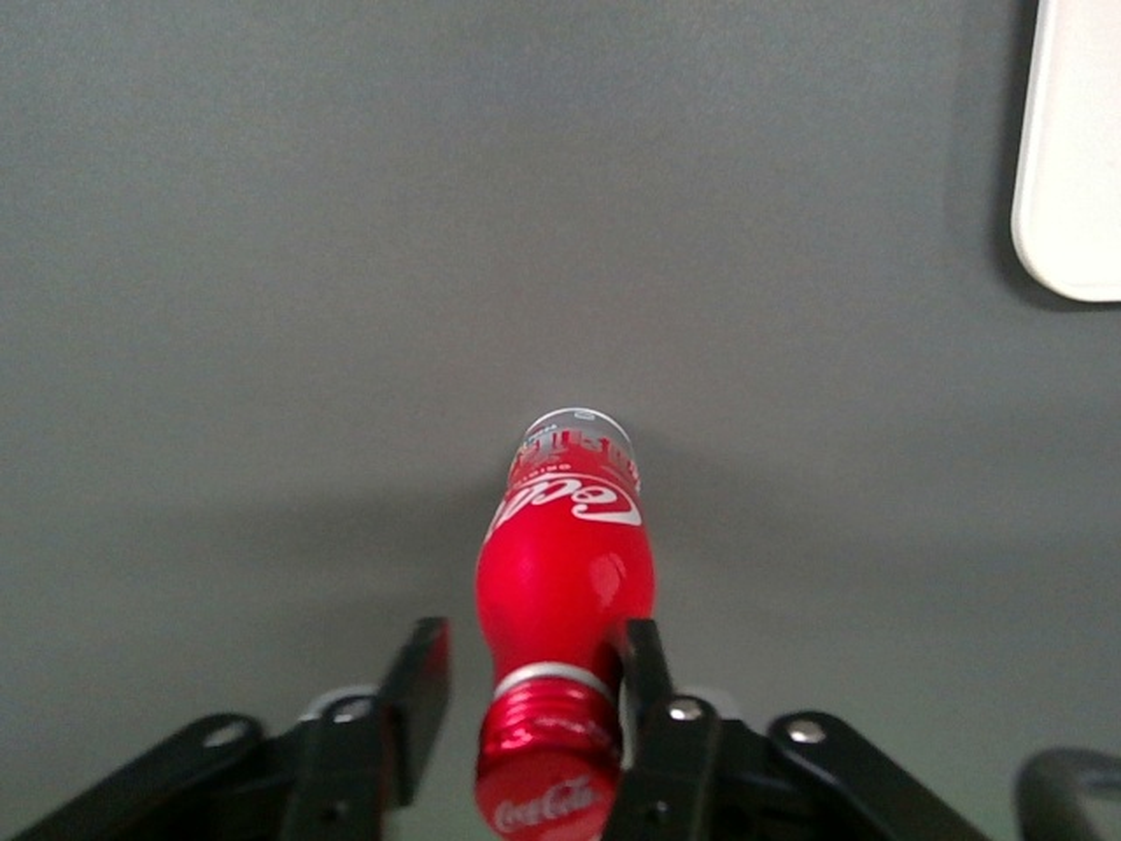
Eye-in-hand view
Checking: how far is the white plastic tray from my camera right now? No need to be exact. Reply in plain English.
Looking through the camera, the white plastic tray is about 259 mm away.

